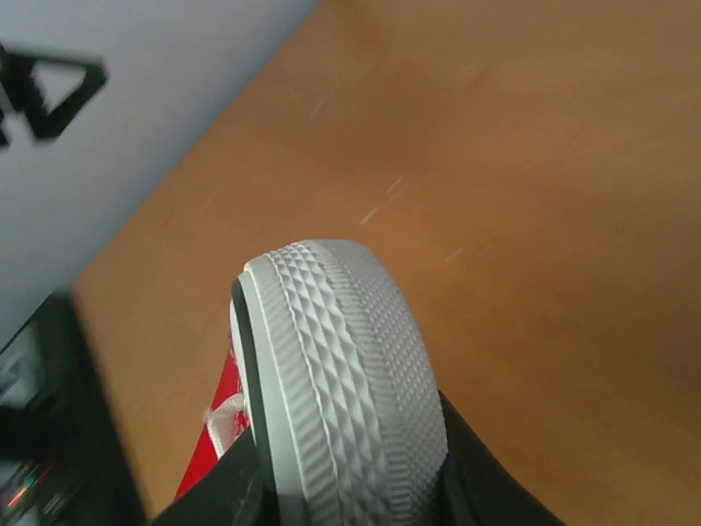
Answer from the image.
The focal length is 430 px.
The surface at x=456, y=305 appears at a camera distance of 0.320 meters.
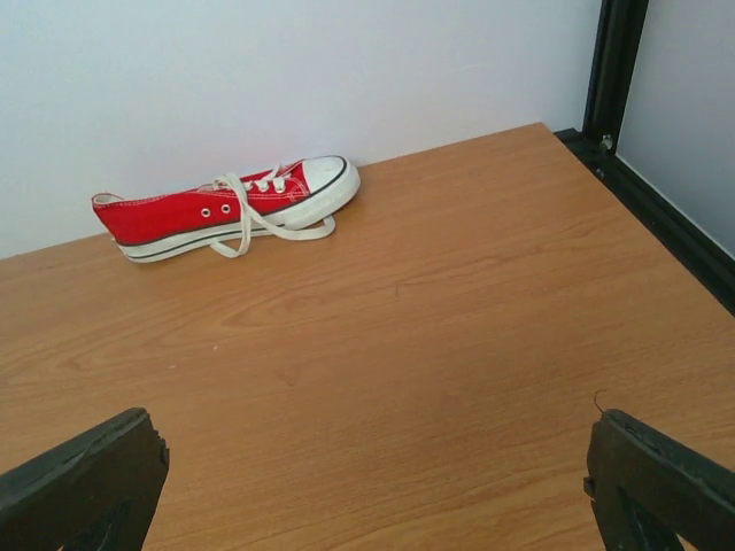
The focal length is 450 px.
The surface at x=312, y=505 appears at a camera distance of 0.257 meters.
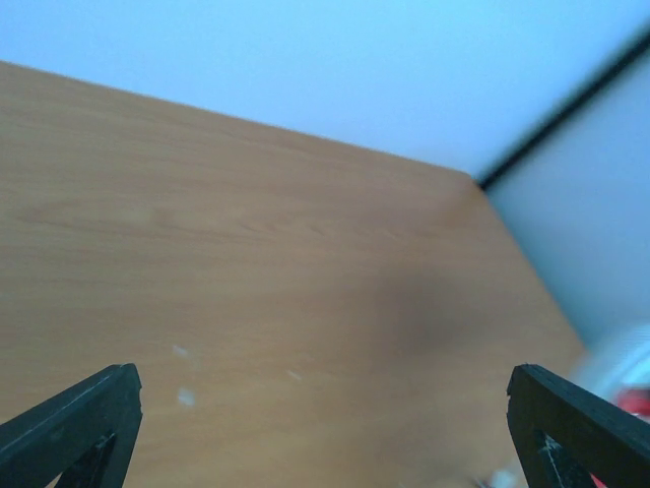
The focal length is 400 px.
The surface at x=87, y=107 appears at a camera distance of 0.436 meters.
